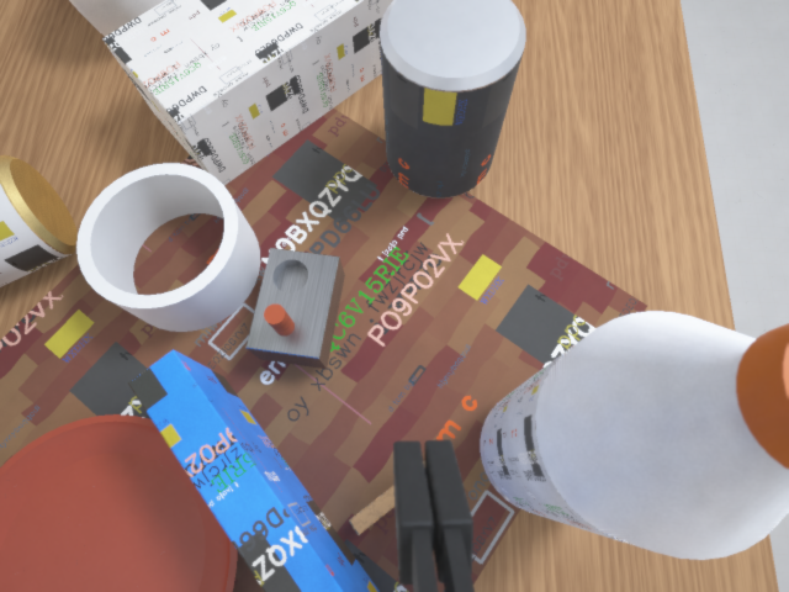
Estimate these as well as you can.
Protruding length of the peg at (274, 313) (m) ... 0.024
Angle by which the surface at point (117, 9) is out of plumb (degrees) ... 6
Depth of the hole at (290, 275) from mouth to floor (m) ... 0.009
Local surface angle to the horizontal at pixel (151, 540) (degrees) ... 0
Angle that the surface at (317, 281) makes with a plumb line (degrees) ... 90
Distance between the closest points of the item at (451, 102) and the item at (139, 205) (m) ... 0.102
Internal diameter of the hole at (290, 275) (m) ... 0.021
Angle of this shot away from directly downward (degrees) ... 19
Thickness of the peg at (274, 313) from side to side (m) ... 0.011
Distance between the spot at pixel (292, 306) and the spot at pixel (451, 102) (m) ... 0.139
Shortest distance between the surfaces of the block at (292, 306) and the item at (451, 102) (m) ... 0.073
